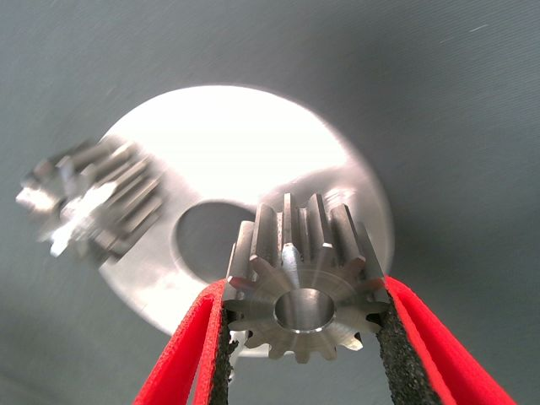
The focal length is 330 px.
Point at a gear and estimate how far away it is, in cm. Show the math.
Position in the image: (293, 256)
Edge pixels: (227, 278), (382, 278)
Size in pixels = 382 - 227 = 155 px
Real size ~ 3.7 cm
Depth = focal length * real size / size in pixels = 330 * 3.7 / 155 = 7.9 cm
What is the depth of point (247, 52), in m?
0.112
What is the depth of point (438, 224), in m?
0.130
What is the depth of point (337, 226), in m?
0.088
